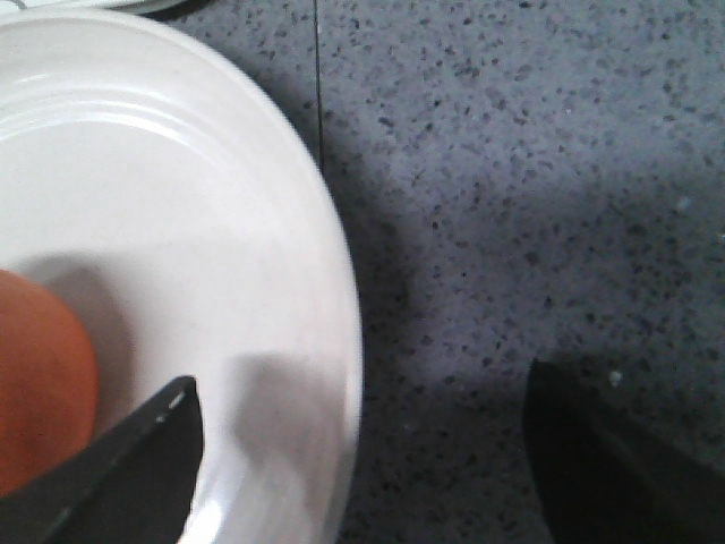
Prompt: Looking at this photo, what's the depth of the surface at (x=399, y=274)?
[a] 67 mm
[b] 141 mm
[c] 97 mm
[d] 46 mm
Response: [b]

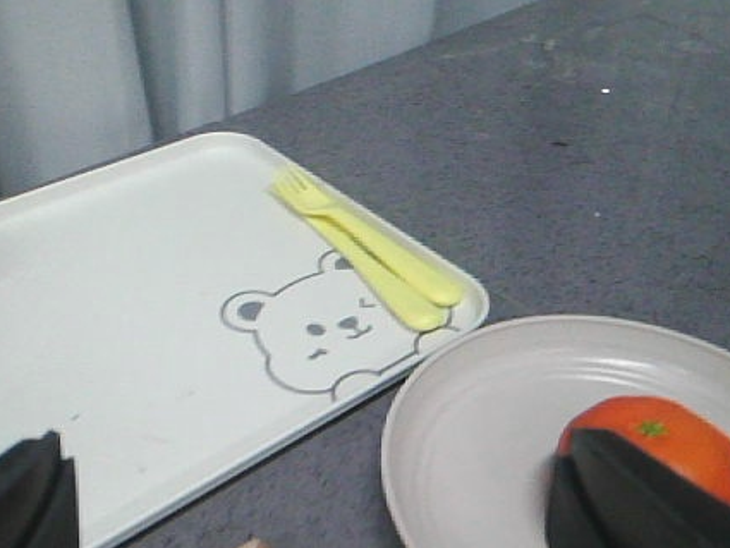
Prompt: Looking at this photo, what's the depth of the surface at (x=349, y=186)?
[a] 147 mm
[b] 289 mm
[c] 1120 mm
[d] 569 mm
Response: [d]

